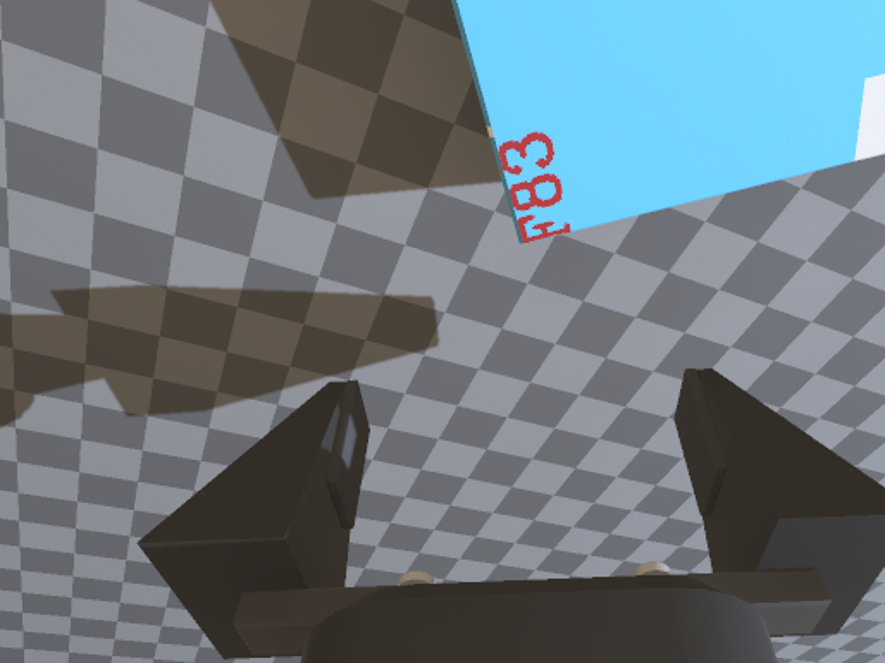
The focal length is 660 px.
Which is closest to the gripper fingers — the point at [439, 285] or the point at [35, 190]?
closer: the point at [439, 285]
